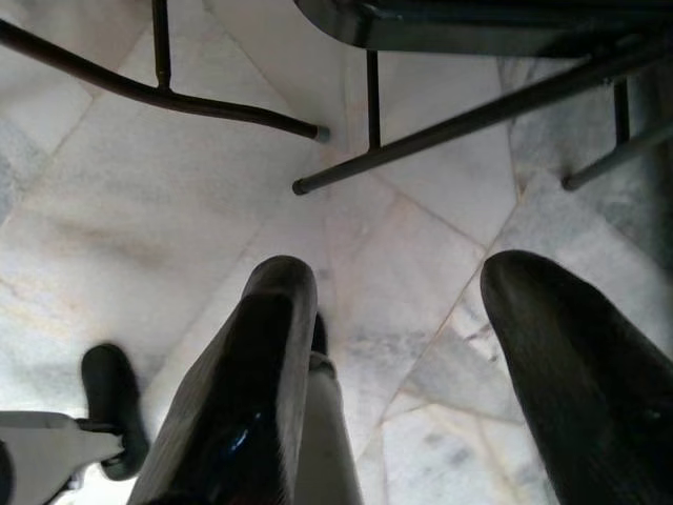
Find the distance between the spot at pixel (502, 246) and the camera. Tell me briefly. The depth is 67.2 centimeters.
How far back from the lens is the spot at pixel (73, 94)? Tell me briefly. 65.3 centimeters.
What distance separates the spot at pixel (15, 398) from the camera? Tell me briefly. The depth is 62.6 centimeters.
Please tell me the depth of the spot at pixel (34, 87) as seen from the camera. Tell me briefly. It's about 65.2 centimeters away.
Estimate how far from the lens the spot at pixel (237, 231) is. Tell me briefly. It's roughly 65.0 centimeters from the lens.
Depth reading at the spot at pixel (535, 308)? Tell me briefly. I'd estimate 7.9 centimeters.
